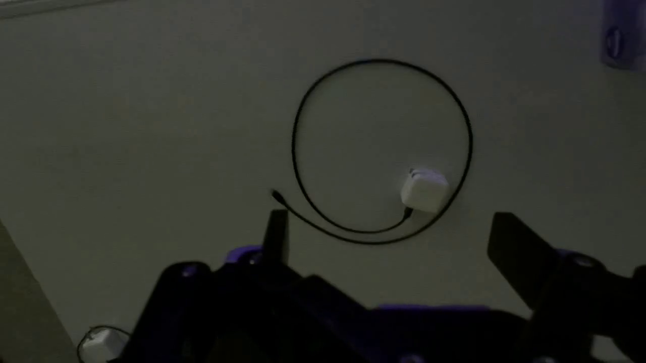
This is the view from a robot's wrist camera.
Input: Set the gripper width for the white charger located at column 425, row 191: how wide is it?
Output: About 5.5 cm
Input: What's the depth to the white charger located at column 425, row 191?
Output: About 44.1 cm
